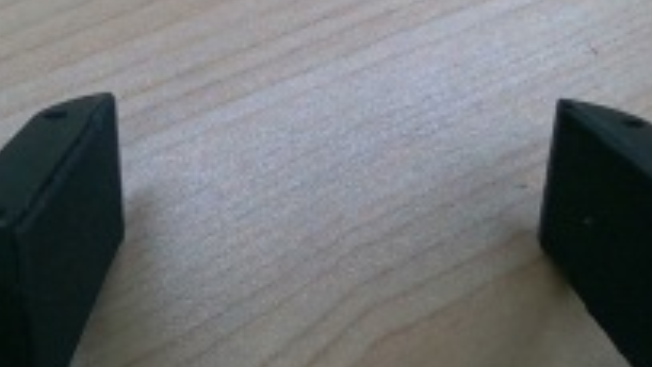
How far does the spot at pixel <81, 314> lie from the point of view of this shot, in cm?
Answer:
7.8 cm from the camera.
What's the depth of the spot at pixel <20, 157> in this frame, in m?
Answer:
Estimated at 0.073 m.
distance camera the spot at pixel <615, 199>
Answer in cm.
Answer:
Roughly 8.2 cm from the viewpoint.
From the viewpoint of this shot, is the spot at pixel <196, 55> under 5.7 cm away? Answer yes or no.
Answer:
no
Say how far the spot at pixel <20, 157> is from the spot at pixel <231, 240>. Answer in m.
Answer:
Somewhere around 0.042 m.
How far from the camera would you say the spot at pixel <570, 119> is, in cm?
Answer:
It's 8.9 cm away.
